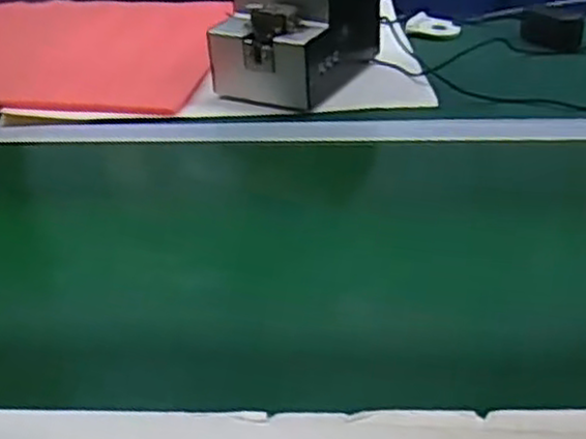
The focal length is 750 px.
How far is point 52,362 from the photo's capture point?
1.50 m

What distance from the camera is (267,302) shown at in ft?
4.71

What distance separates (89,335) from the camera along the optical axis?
149.2 centimetres

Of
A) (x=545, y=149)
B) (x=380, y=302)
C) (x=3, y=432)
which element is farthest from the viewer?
(x=380, y=302)

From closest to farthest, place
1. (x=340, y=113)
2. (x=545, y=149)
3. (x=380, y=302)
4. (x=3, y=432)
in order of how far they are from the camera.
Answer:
(x=3, y=432) → (x=340, y=113) → (x=545, y=149) → (x=380, y=302)

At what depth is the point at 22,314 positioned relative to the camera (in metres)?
1.49

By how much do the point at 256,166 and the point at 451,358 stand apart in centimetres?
48.7

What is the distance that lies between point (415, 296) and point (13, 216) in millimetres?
766

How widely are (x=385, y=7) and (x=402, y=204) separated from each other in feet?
1.18

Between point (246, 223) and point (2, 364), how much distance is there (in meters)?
0.57

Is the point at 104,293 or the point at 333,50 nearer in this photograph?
the point at 333,50

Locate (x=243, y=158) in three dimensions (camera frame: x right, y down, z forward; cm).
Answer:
(-8.9, -11.0, 136.5)

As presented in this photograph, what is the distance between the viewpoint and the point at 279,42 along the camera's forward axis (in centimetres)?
78.1

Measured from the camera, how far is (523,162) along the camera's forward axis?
1235 mm

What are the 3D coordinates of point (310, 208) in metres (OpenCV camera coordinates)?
(0.031, -0.020, 1.358)

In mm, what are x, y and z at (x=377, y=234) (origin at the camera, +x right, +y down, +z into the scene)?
(148, 26, 1331)

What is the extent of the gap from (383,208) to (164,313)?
48.5 centimetres

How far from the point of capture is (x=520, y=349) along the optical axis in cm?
130.8

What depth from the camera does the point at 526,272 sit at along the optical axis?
127.8 cm

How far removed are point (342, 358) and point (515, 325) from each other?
1.019ft

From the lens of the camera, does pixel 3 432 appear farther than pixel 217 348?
No

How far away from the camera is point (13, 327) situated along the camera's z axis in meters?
1.49
